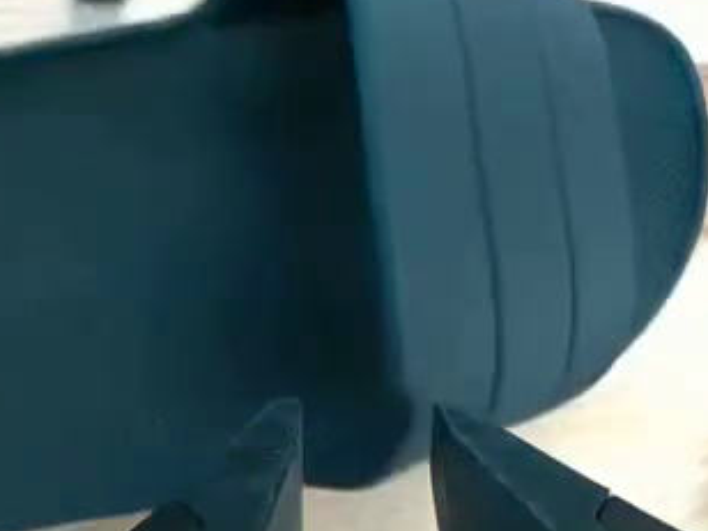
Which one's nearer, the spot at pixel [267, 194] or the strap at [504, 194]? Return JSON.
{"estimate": "strap at [504, 194]"}
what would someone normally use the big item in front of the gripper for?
wearing on a foot
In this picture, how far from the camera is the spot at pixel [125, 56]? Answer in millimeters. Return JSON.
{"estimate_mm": 160}
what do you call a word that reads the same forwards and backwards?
a palindrome
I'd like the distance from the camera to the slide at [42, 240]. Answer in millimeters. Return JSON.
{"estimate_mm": 150}
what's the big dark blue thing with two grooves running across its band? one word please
slide
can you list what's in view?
there's a dark blue slide sandal, two dark gripper fingers and a pale surface behind them.
